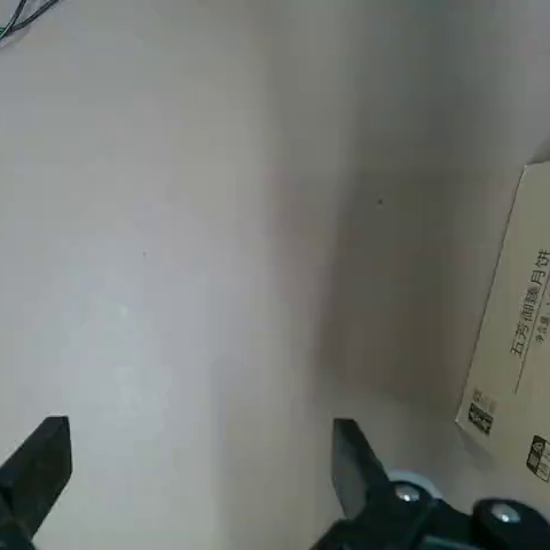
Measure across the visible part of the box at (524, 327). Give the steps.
Real span ≈ 35.9 cm
Edge pixels: (524, 170), (524, 478)
Span in the image = 478 - 170 = 308 px
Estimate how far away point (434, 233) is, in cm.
55.7
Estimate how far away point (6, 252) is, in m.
0.55
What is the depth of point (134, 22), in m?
0.52
